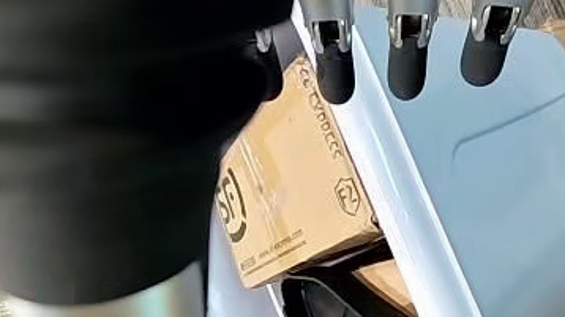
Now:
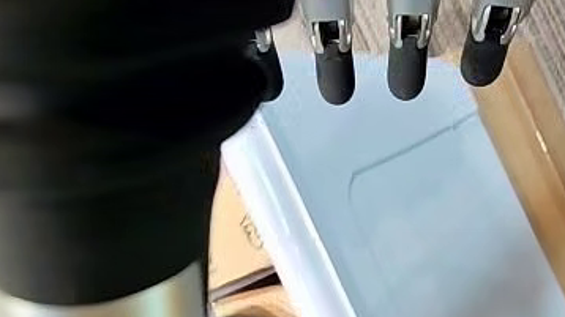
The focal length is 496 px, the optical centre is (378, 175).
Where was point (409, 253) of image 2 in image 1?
[513, 231]
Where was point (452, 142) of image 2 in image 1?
[553, 118]
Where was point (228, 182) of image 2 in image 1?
[317, 154]
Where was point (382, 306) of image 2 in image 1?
[488, 286]
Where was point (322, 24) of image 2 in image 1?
on the gripper
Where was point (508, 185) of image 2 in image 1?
out of view
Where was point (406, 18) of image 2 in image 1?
on the gripper
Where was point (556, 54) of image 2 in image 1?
out of view
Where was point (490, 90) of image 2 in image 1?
out of view
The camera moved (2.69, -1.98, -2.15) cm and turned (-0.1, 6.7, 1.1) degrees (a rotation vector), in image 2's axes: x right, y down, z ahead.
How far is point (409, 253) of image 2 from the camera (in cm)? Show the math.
Same point in image 1: (513, 231)
Lens distortion: small
Without the rotation = (513, 231) rotated by (0.1, -6.7, -1.1) degrees = (453, 227)
Parallax in x = 453 − 409 = 44 px
Pixels from centre = 453 − 378 = 75 px
Depth = (focal length × move right − pixels from centre × move ahead) / parallax = (496 × 2.69 − 75 × (-2.15)) / 44 = (1334.24 − (-161.25)) / 44 = 1495.49 / 44 = 34.0 cm
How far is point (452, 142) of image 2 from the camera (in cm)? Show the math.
Same point in image 1: (553, 118)
Lens distortion: small
Without the rotation = (553, 118) rotated by (0.1, -6.7, -1.1) degrees = (489, 116)
Parallax in x = 489 − 452 = 37 px
Pixels from centre = 489 − 378 = 111 px
Depth = (focal length × move right − pixels from centre × move ahead) / parallax = (496 × 2.69 − 111 × (-2.15)) / 37 = (1334.24 − (-238.65)) / 37 = 1572.89 / 37 = 42.5 cm
